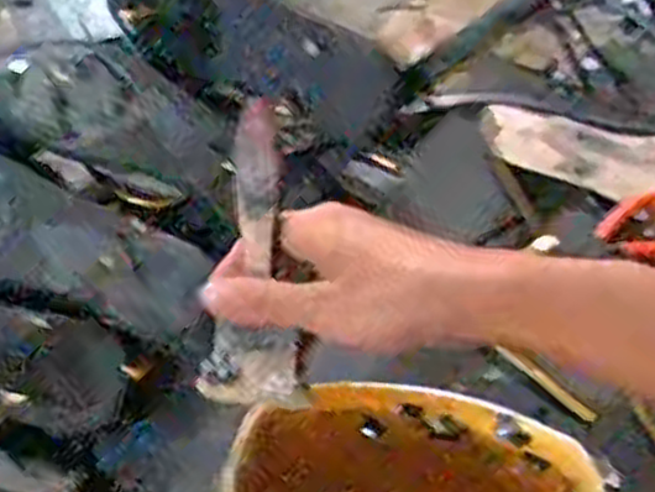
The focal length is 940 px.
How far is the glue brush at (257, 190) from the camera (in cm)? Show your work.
Opposite edges: (267, 99), (218, 404)
True size parallel to the image plane: about 15.1 cm
Size in the image = sqrt((267 - 218)^2 + (404 - 99)^2) = 309 px
Depth = focal length * true size / size in the image = 940 * 15.1 / 309 = 45.9 cm
